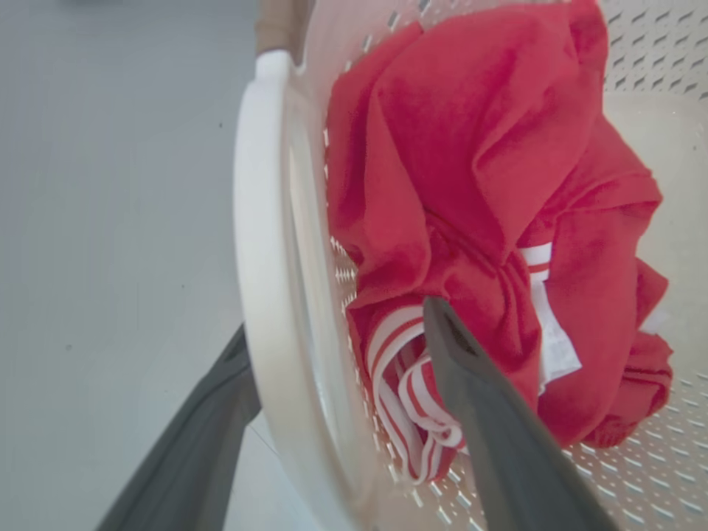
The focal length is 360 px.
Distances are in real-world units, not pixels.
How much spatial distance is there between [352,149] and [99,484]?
0.914ft

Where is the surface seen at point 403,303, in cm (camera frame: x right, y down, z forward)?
(1.8, 1.4, 13.6)

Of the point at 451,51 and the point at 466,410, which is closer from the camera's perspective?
the point at 466,410

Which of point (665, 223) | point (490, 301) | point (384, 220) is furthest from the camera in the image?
point (665, 223)

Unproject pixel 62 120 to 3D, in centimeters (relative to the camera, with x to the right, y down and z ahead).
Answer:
(-19.2, -9.6, 22.9)

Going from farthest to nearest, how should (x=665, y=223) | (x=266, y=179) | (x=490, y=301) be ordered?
1. (x=665, y=223)
2. (x=490, y=301)
3. (x=266, y=179)

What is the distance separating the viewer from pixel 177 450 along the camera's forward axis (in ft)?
0.20

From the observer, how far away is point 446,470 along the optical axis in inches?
6.13

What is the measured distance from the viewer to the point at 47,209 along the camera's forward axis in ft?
0.76

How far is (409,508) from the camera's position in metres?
0.12

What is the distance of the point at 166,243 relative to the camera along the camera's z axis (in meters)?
0.23

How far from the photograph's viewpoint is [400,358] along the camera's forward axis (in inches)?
5.70

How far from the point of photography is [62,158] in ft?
0.75

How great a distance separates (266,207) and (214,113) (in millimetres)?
194

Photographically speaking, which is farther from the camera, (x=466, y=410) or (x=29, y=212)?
(x=29, y=212)

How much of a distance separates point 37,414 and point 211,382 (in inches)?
10.14

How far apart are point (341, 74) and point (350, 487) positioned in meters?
0.12

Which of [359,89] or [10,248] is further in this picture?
[10,248]

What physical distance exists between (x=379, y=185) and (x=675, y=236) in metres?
0.22

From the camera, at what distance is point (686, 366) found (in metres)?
0.21

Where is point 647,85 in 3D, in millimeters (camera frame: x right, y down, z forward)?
(176, -108, 204)

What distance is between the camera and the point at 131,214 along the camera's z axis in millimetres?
232
